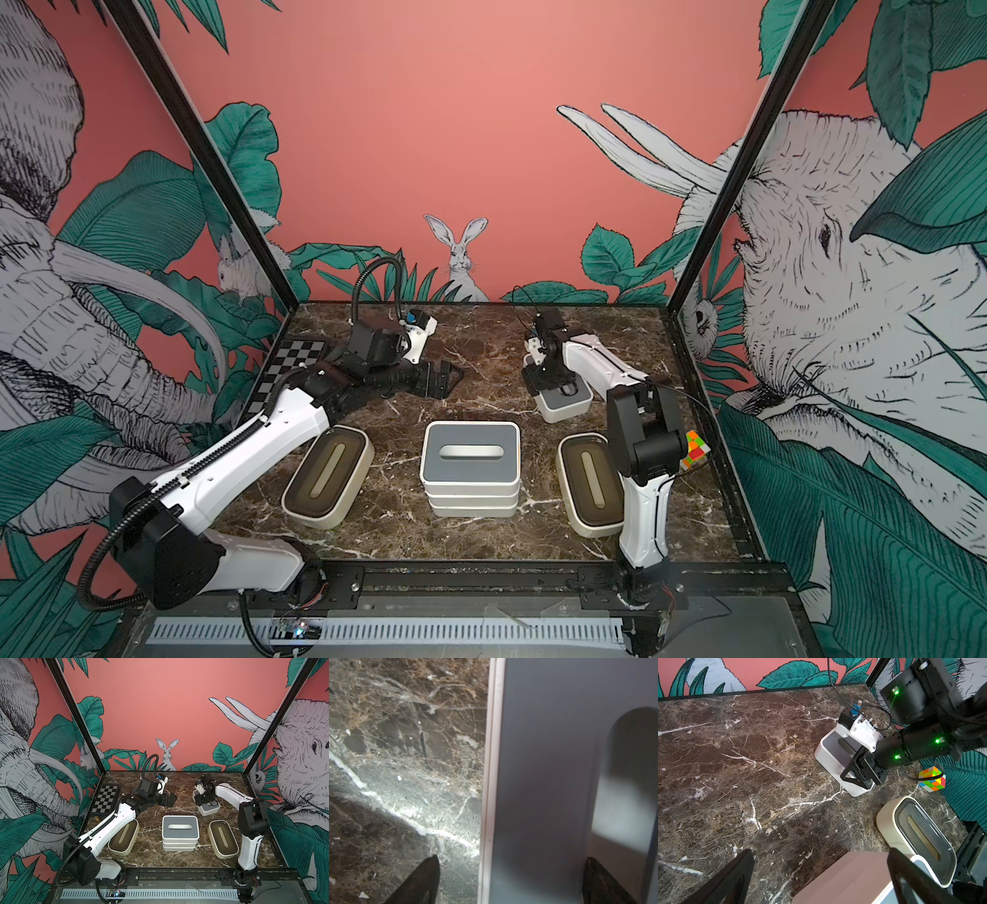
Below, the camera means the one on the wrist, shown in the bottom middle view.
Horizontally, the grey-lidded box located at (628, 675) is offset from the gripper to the right.
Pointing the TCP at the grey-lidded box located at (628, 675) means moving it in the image up.
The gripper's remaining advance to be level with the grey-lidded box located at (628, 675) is 18 mm.
